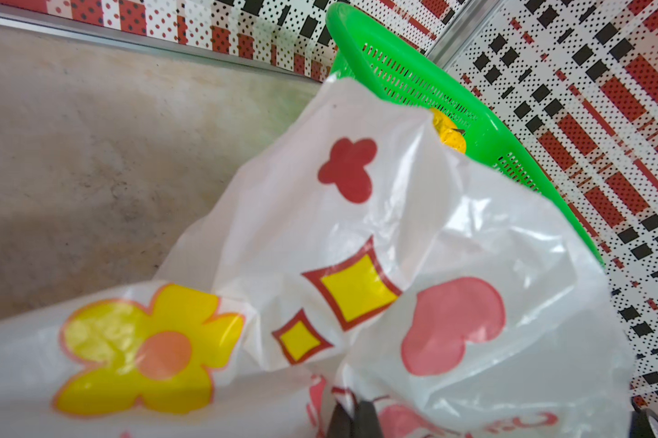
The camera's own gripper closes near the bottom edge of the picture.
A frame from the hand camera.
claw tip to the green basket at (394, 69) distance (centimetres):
32.7
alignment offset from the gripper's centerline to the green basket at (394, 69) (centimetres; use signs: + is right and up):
(4.7, 9.5)
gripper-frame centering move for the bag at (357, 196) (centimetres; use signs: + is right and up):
(0.2, 6.2)
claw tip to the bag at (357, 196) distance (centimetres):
6.4
